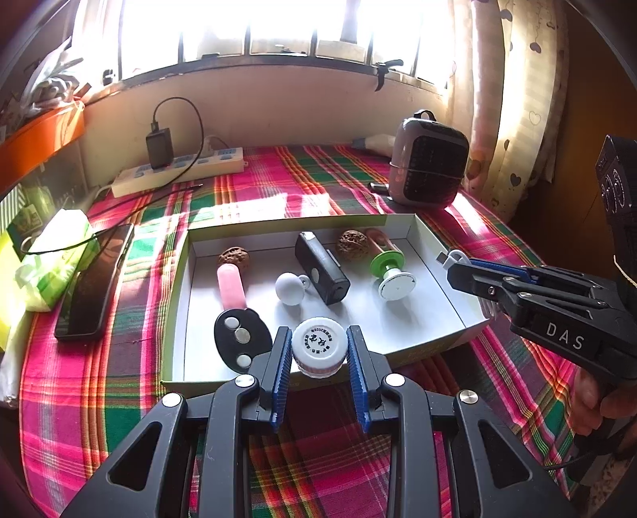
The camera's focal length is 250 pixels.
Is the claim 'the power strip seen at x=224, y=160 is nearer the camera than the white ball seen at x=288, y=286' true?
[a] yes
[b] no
b
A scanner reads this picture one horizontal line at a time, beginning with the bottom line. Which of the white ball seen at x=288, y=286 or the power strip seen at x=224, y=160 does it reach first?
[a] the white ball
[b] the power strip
a
